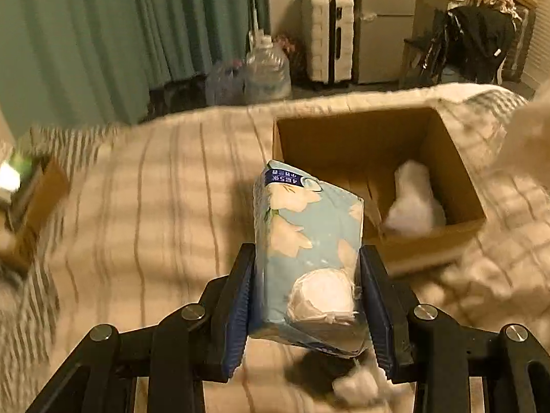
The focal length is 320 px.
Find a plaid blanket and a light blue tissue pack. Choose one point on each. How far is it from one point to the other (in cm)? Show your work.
Plaid blanket: pixel (159, 219), depth ≈ 33.3 cm
Light blue tissue pack: pixel (306, 219), depth ≈ 11.3 cm
Offset across the image ≈ 17.5 cm
Depth offset = 33.3 - 11.3 = 22.0 cm
Straight-line distance = √(offset across the image² + depth offset²) = √(17.5² + 22.0²) = 28.1 cm
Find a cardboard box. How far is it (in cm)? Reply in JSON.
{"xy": [351, 150], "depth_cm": 44.6}
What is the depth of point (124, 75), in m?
1.54
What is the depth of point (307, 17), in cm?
180.6
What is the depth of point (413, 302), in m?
0.08
